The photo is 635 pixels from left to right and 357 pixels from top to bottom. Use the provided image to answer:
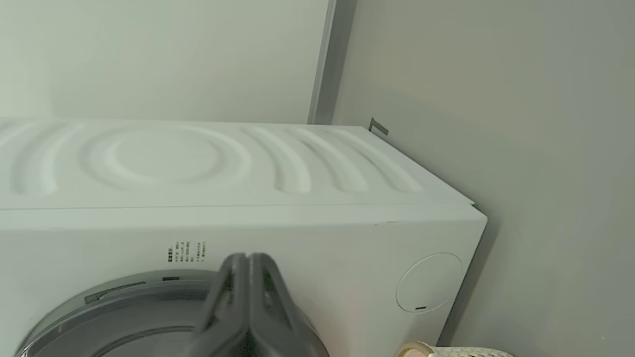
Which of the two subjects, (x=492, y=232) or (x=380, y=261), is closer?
(x=380, y=261)

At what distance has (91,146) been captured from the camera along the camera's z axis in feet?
1.802

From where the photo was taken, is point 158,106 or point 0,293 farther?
point 158,106

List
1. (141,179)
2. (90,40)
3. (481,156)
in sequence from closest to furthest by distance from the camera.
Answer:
(141,179) < (481,156) < (90,40)

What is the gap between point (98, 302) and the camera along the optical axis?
41.3 centimetres

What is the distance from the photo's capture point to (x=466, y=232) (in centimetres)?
57.6

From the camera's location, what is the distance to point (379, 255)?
0.544 meters

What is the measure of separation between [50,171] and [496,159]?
0.586 m

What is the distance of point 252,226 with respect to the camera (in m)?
0.467

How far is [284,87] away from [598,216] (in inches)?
26.62

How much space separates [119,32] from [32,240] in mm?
574

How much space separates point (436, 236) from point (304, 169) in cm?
19.8

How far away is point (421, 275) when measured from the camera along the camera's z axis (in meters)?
0.579

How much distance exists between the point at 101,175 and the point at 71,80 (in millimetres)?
467

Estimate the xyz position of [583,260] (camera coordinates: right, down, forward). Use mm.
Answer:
(290, 93, 521)

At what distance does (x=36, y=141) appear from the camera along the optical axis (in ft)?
1.764

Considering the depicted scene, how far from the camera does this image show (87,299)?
1.359 ft

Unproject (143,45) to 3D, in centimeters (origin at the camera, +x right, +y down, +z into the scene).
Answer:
(-35.7, -27.7, 85.4)

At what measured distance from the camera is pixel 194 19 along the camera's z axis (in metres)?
0.873

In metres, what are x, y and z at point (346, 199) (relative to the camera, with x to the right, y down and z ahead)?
(0.034, 0.027, 0.565)

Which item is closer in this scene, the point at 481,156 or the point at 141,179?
the point at 141,179

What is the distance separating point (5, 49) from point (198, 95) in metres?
0.393

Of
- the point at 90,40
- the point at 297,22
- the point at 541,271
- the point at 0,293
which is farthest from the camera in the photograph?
the point at 297,22
